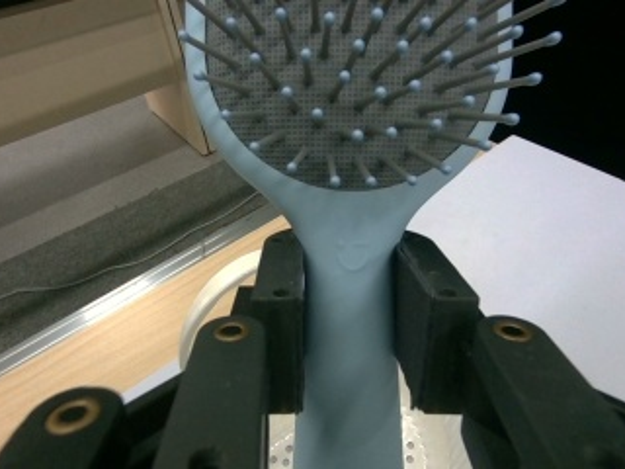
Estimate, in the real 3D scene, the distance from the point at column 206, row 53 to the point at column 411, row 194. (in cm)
Best guess: 5.0 cm.

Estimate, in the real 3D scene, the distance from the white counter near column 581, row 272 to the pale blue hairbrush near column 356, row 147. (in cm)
Best guess: 36.6 cm.

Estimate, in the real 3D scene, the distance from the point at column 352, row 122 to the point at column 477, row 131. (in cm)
Best guess: 2.6 cm.

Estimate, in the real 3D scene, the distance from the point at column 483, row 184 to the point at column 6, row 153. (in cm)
Best guess: 215.6 cm.

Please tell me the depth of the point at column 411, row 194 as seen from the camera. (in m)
Somewhere near 0.090 m.

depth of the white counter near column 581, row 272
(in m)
Depth: 0.369 m.

